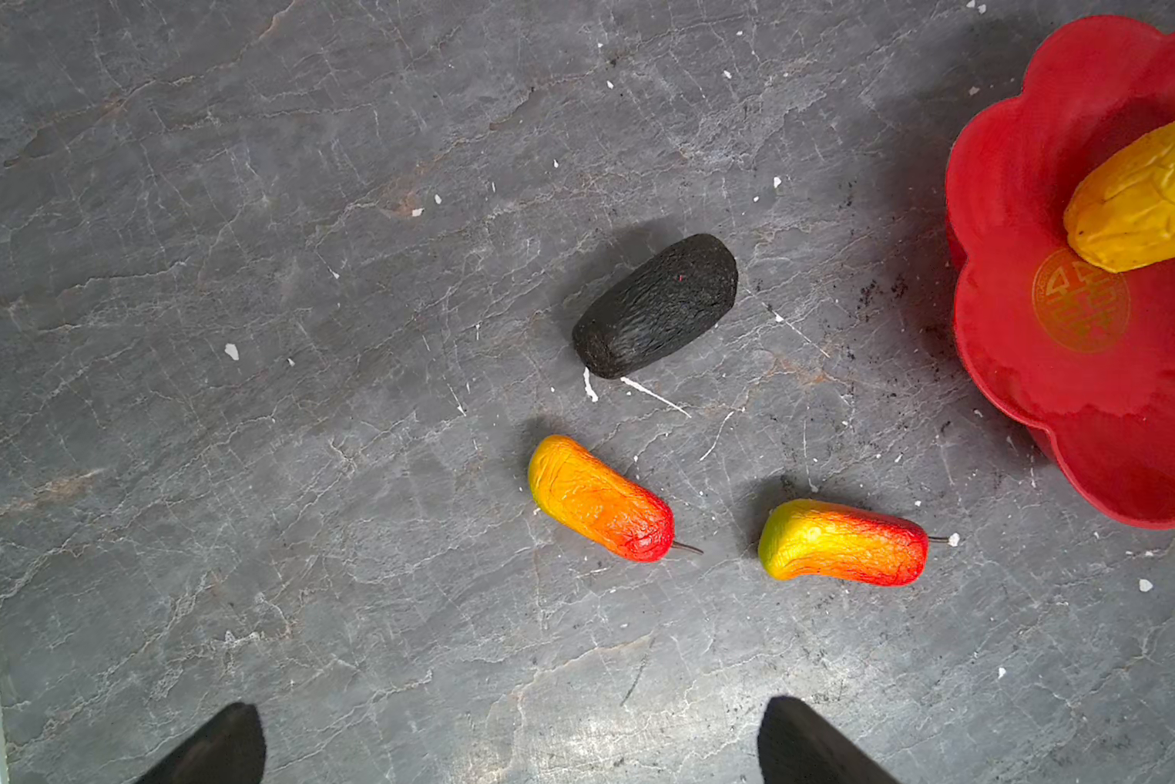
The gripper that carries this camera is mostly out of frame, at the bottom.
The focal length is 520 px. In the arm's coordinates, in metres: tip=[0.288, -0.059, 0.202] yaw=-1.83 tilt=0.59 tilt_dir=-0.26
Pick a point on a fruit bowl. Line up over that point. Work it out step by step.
Fruit bowl: pixel (1108, 358)
Going straight down, the gripper lands at: (506, 586)
Gap right in the picture ≈ 0.349 m
Gap up in the picture ≈ 0.119 m
Picture right, in the arm's axes = (cos(yaw), sin(yaw)) = (cos(-1.83), sin(-1.83)) = (-0.256, -0.967)
Picture up, in the arm's axes = (-sin(yaw), cos(yaw)) = (0.967, -0.256)
Move = gap right × picture right + gap up × picture up = 0.349 × (-0.256, -0.967) + 0.119 × (0.967, -0.256) = (0.026, -0.368) m
Goal = tip + move = (0.288, -0.059) + (0.026, -0.368) = (0.314, -0.427) m
Distance to move = √(0.026² + (-0.368)²) = 0.369 m
Already lined up (within 0.02 m)? 0.369 ≥ 0.02, so no
